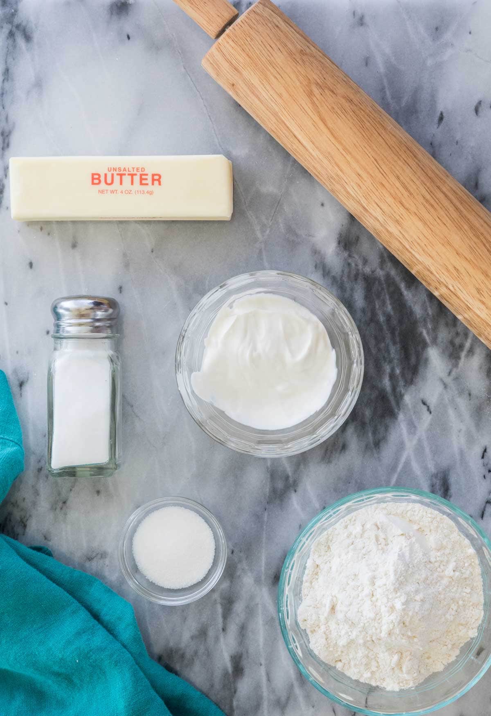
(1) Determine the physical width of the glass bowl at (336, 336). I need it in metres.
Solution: Approx. 0.103 meters
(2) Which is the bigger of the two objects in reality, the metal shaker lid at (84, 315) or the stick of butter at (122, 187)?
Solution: The stick of butter
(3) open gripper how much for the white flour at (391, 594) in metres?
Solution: Approx. 0.095 meters
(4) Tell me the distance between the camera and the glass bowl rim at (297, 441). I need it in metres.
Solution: Approx. 0.491 meters
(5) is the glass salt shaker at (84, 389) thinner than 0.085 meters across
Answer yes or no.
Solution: Yes
